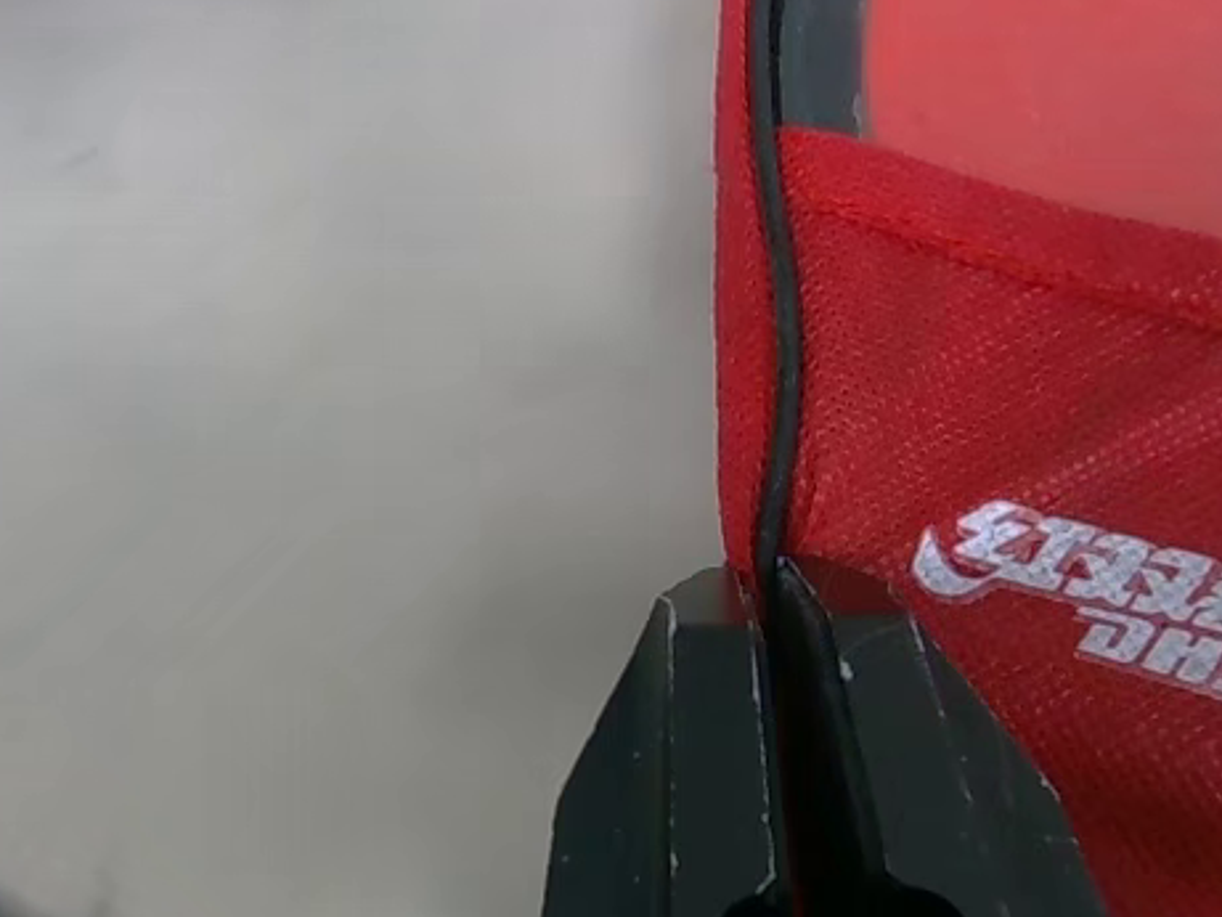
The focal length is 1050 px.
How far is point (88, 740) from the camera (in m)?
0.13
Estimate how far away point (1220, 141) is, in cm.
10.9
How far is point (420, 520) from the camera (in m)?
0.13
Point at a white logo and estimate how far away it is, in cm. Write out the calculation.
Pixel: (1183, 618)
Edge pixels: (1107, 664), (1146, 540)
Span in the image = sqrt((1146 - 1107)**2 + (664 - 540)**2) = 130 px
Physical span ~ 1.2 cm
Distance from the camera = focal length * physical span / span in the image = 1050 * 1.2 / 130 = 9.7 cm
